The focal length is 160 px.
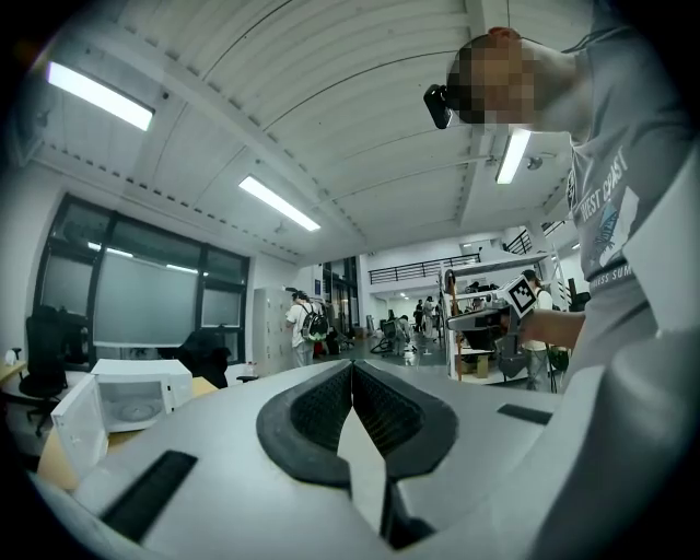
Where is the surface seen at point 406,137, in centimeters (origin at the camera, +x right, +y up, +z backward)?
(55.6, 148.9, -135.0)

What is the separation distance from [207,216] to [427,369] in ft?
15.921

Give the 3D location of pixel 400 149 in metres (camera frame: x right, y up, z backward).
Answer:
(0.533, 1.456, -1.509)

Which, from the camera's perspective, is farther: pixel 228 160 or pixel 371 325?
pixel 371 325

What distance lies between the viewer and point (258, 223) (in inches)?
107.82

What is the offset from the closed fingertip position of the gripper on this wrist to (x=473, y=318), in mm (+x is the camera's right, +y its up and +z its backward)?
(235, -25, -176)

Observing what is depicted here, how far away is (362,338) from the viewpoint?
5.986 metres

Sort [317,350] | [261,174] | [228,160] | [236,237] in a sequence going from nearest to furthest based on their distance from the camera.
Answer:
[228,160]
[261,174]
[236,237]
[317,350]

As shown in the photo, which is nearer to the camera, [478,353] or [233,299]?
[478,353]

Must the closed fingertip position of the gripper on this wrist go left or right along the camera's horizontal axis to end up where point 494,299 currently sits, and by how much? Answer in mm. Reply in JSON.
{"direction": "right", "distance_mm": 310}

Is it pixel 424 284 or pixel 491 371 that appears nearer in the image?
pixel 491 371

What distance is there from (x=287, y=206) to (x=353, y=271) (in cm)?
418.8

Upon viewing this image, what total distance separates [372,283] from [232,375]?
4.995 metres

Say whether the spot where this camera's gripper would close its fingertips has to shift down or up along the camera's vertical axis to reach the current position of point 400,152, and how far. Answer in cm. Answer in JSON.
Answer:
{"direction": "up", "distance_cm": 150.2}

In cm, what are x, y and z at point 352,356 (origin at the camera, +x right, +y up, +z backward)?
(-0.3, -205.7, -421.1)

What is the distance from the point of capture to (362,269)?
19.322 ft

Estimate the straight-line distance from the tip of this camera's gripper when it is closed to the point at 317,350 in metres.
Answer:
4.502

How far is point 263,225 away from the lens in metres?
2.821

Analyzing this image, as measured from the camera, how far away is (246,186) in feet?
4.583

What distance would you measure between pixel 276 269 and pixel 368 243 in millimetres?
2260

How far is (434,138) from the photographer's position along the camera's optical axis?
1327 millimetres

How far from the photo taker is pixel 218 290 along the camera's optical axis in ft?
8.876

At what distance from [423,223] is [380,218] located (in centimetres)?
95.3

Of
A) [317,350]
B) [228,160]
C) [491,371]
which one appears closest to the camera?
[228,160]

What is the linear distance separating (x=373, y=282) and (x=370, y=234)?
2.832 meters

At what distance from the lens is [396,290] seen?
5724 millimetres

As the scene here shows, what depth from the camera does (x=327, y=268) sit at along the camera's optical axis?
17.257 feet
